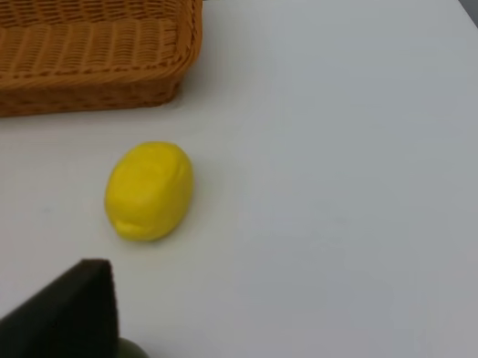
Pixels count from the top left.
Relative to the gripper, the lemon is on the left.
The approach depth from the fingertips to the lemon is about 10.2 inches.
